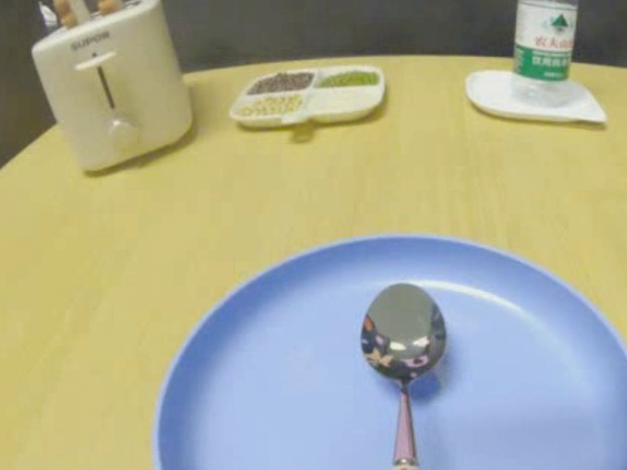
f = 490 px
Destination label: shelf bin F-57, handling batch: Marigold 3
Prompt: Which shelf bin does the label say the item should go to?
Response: Shelf bin F-57

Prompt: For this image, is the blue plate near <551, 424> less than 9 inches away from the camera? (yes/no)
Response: Yes.

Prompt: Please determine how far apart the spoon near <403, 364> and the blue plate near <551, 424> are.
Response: Roughly 2.9 inches.

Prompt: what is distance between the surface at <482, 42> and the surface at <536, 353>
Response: Roughly 25.4 inches.

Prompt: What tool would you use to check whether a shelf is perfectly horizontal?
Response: A spirit level

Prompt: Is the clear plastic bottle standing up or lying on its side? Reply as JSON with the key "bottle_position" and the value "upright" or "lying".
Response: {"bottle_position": "upright"}

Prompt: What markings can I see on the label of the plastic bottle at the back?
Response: The label has a green triangular shape and Chinese characters on green and white areas.

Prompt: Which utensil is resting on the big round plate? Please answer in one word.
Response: Spoon

